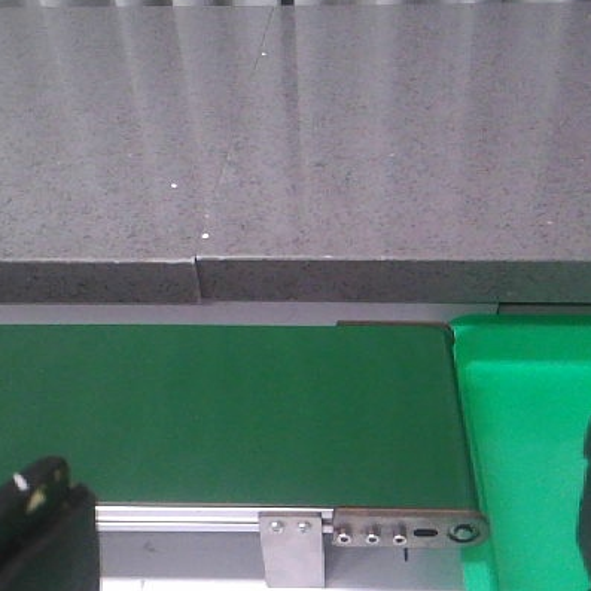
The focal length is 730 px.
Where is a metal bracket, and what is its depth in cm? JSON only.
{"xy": [294, 547], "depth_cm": 39.9}
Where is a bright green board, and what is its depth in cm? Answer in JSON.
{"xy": [161, 413], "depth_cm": 43.9}
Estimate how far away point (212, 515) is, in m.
0.386
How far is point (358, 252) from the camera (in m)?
0.525
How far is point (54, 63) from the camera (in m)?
0.847
